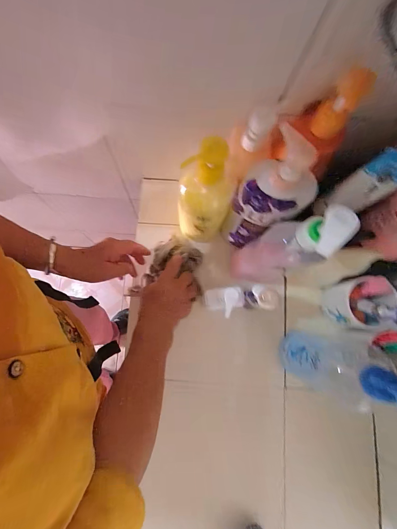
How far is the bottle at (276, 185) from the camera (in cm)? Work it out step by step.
Opposite edges: (309, 142), (235, 247)
True size: about 19.1 cm
Apparent size = sqrt((309 - 235)^2 + (247 - 142)^2) = 128 px
Focal length: about 270 px
Depth = focal length * true size / apparent size = 270 * 19.1 / 128 = 40.3 cm
